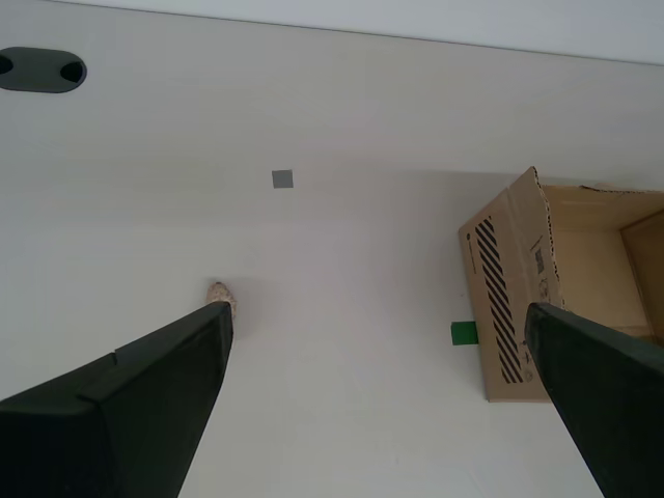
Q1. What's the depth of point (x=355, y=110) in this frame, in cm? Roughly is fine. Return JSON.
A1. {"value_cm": 52}

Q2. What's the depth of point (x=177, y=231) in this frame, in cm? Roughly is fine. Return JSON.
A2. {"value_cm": 43}

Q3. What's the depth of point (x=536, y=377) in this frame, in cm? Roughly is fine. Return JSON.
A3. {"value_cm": 35}

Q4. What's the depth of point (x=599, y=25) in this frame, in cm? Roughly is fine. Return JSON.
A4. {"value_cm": 59}

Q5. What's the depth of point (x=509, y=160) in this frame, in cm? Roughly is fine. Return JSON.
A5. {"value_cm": 54}

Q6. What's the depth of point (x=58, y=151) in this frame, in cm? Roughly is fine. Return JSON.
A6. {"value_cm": 43}

